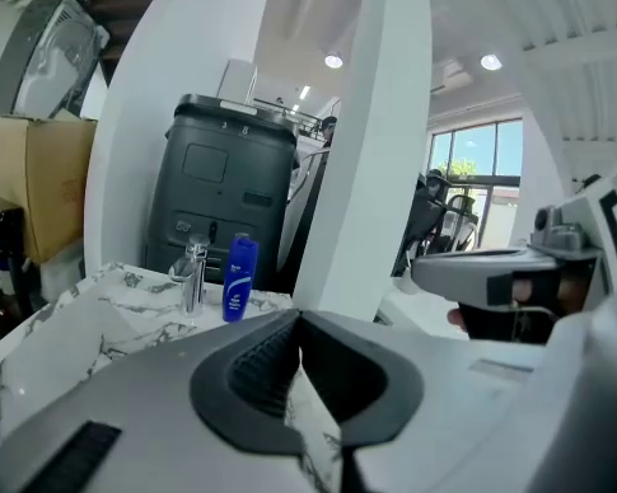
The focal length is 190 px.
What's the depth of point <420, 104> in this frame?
The camera sees point <420, 104> at a depth of 17.2 inches.
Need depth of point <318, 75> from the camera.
The depth of point <318, 75> is 164.9 inches.
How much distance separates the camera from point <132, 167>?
From the lens, point <132, 167> is about 21.6 inches away.
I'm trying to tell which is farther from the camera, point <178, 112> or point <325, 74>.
Between point <325, 74> and point <178, 112>, the one that lies farther from the camera is point <325, 74>.
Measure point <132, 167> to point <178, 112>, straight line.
The Euclidean distance from point <132, 167> to point <178, 112> measures 11.6 inches.
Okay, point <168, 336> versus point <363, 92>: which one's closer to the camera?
Comparing point <168, 336> and point <363, 92>, the smaller distance from the camera belongs to point <168, 336>.
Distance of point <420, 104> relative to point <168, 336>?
The distance separating point <168, 336> and point <420, 104> is roughly 34.5 inches.
